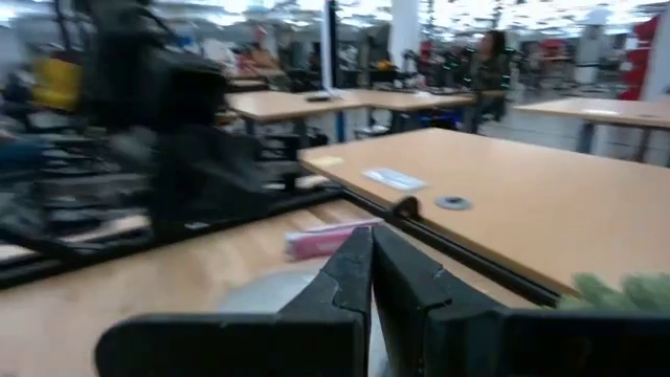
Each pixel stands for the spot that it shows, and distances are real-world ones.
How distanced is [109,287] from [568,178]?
0.99 metres

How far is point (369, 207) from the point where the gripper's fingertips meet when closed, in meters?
0.57

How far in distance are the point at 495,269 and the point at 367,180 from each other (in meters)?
0.46

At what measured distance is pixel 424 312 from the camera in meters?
0.06

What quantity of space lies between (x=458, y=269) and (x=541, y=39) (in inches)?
186.37

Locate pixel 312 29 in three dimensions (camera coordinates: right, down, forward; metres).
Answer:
(-0.292, -2.019, 4.370)

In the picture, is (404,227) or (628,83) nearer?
(404,227)

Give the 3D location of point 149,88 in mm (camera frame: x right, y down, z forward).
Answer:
(-134, -71, 244)

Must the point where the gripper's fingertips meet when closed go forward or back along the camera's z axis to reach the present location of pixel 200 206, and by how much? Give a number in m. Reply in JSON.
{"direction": "forward", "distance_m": 0.103}

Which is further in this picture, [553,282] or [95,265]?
[95,265]

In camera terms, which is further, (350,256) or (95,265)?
(95,265)

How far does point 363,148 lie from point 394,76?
2762 mm

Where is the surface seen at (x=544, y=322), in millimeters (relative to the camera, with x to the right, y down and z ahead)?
(22, 14, 35)

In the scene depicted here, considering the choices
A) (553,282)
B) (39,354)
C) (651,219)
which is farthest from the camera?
(651,219)

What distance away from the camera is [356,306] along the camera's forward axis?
2.37 inches

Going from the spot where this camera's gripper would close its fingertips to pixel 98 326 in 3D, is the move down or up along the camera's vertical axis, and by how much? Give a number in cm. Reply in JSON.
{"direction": "down", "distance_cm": 14.8}

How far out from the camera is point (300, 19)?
4340mm

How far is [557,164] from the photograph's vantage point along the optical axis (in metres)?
0.97

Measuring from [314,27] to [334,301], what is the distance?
4.78 meters

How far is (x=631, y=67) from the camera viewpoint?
3.55 m

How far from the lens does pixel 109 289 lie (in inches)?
18.55

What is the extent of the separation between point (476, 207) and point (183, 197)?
620 millimetres

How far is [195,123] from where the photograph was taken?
0.811 feet

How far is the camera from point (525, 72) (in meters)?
4.23

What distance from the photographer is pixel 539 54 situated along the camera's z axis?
13.586ft

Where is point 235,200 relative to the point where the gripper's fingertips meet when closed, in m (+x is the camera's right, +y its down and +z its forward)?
(-0.068, -0.011, 0.088)

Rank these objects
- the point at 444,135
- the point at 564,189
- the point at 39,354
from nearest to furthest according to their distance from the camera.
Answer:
the point at 39,354
the point at 564,189
the point at 444,135
